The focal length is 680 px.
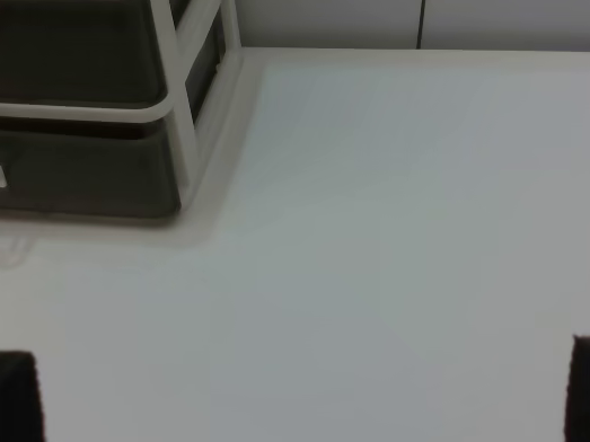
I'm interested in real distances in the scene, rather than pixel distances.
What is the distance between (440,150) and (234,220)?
184 mm

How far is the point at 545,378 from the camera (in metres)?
0.420

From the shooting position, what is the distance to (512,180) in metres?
0.539

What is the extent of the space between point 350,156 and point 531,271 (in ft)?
0.569

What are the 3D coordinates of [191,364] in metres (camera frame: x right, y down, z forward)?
(-0.066, 0.091, 0.433)

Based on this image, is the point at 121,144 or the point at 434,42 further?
the point at 434,42

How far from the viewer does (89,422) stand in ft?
1.342

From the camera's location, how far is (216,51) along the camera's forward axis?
2.101ft

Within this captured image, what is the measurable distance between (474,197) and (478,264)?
67mm

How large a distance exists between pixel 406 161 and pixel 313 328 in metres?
0.182

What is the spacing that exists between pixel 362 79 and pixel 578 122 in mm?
193

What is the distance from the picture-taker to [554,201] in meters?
0.523

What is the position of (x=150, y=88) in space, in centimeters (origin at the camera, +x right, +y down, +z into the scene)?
(-9.4, -8.7, 44.2)

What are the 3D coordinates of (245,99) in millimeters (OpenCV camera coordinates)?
(-46, -114, 633)

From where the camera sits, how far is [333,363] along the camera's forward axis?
0.430m

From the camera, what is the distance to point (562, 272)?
475 mm

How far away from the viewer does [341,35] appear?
2.332ft

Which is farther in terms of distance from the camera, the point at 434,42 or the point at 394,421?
the point at 434,42

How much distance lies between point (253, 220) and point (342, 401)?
16.5cm

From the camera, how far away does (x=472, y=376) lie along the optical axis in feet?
1.384

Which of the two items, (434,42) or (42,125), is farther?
(434,42)
